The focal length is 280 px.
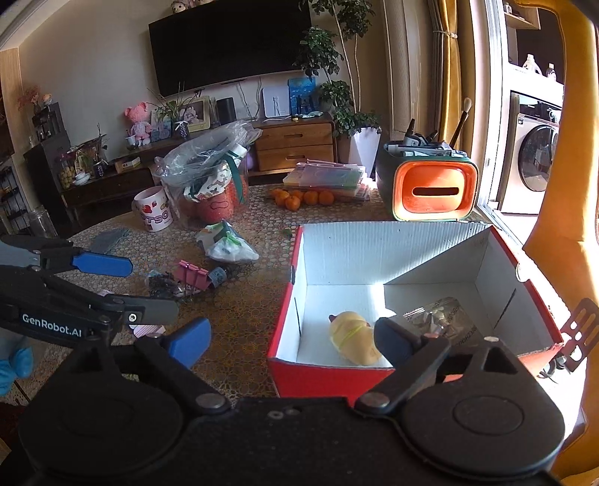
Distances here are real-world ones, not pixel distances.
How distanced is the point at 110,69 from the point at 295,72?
5.205 feet

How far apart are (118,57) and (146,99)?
0.526m

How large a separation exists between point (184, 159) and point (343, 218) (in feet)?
1.229

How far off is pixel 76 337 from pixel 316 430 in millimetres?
136

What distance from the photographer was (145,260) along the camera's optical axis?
21.26 inches

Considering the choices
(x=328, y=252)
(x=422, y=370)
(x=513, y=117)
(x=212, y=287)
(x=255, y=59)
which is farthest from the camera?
(x=255, y=59)

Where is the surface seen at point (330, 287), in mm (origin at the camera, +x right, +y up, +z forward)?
(54, -48, 414)

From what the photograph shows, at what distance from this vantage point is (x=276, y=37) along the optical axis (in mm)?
1464

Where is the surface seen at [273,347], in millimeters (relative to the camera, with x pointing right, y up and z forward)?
(-16, -74, 213)

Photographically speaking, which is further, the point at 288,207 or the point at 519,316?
the point at 288,207

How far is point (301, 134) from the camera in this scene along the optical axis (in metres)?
1.669

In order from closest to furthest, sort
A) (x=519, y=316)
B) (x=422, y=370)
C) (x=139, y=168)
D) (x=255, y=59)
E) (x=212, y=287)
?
(x=422, y=370) < (x=519, y=316) < (x=212, y=287) < (x=255, y=59) < (x=139, y=168)

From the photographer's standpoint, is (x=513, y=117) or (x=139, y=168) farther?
(x=139, y=168)

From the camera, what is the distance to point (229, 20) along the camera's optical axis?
1386 millimetres

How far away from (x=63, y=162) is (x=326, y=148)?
2.383 meters

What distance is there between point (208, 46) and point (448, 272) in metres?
2.069

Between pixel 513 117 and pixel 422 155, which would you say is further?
pixel 513 117

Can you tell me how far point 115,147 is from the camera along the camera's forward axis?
6.614 ft

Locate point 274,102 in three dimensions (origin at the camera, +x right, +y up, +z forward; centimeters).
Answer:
(-14.4, 113.8, 185.8)

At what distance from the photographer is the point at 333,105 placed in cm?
169.6

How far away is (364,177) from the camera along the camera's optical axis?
0.675 metres

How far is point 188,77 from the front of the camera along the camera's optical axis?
1.653 m

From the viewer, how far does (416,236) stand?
350 millimetres
